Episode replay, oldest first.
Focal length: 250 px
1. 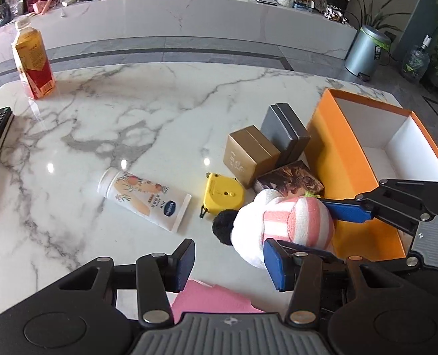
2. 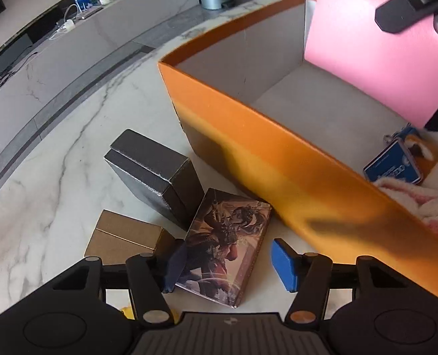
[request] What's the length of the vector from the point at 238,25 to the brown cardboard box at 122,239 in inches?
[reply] 8.2 in
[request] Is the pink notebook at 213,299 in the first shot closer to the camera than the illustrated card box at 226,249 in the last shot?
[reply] no
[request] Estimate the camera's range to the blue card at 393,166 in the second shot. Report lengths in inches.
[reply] 6.4 in
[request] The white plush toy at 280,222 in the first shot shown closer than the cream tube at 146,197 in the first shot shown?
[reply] yes
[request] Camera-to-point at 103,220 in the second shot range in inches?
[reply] 6.7 in
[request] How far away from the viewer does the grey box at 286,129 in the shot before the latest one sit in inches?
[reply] 12.6 in
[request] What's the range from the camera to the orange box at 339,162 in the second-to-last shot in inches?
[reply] 11.8 in
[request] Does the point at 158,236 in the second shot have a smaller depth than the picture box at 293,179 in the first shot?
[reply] yes
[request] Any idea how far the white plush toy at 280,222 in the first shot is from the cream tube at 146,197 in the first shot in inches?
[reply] 6.7 in
